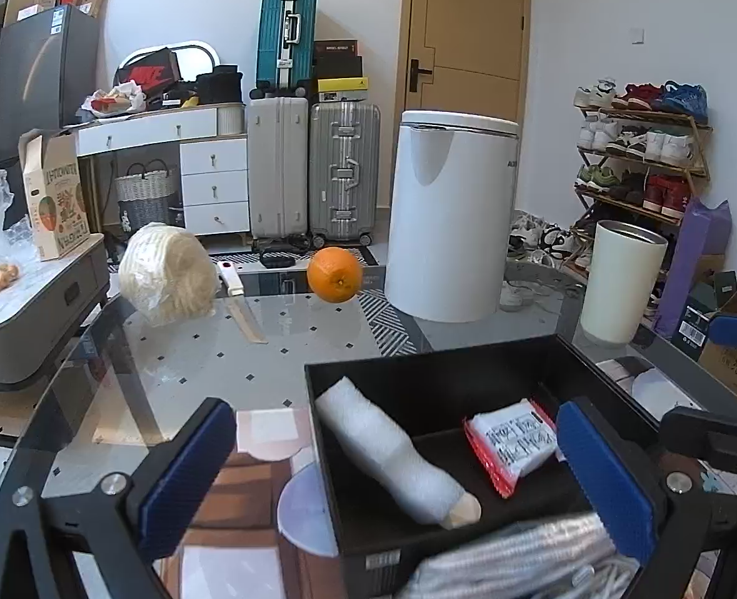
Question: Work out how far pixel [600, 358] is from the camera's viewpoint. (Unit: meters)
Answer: That's 0.347m.

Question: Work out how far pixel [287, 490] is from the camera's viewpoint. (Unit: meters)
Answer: That's 0.212m.

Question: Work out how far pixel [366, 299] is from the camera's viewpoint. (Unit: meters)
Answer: That's 0.462m.

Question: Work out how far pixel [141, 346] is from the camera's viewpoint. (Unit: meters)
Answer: That's 0.348m.

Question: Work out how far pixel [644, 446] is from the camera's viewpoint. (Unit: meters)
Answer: That's 0.159m.

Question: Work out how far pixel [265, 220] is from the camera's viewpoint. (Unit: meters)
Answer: That's 1.854m.

